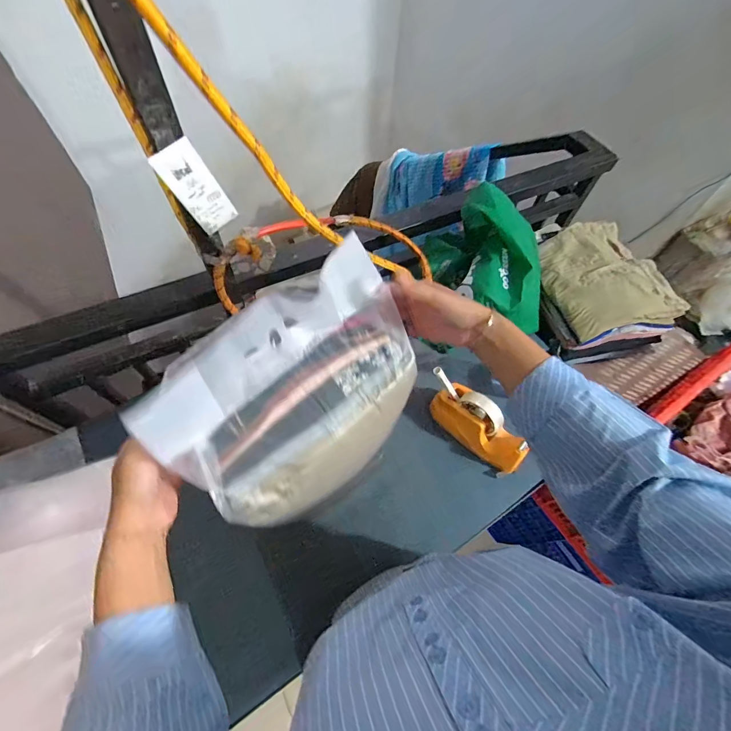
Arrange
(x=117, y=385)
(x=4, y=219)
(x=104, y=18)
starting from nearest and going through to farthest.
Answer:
(x=104, y=18)
(x=117, y=385)
(x=4, y=219)

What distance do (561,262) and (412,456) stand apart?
591 millimetres

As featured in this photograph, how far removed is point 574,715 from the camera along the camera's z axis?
18.5 centimetres

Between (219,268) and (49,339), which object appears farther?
(49,339)

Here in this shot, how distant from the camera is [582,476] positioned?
0.36 metres

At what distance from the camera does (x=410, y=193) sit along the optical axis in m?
1.87

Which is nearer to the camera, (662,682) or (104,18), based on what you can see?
(662,682)

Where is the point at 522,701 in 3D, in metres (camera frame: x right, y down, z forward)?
(0.088, 0.188, 0.202)

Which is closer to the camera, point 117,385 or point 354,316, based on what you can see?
point 354,316

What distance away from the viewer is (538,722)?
0.19 m

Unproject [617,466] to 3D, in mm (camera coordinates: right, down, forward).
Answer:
(231, 93, 331)

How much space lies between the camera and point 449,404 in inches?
27.58

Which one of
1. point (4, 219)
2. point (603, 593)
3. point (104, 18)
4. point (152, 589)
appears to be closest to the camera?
point (603, 593)

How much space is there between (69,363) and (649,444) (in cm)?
97.1

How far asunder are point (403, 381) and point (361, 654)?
0.852 ft

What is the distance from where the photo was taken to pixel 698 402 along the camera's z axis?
818mm

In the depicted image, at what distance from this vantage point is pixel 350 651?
0.28 metres

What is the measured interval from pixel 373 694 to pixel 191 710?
0.17 m

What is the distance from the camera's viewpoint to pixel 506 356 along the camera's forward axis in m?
0.40

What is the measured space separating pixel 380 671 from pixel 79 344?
31.96 inches

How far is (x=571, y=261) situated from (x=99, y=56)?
90.7 cm

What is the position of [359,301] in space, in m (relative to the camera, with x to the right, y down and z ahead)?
(-0.007, -0.078, 0.437)

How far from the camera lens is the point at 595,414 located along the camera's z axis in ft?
1.15
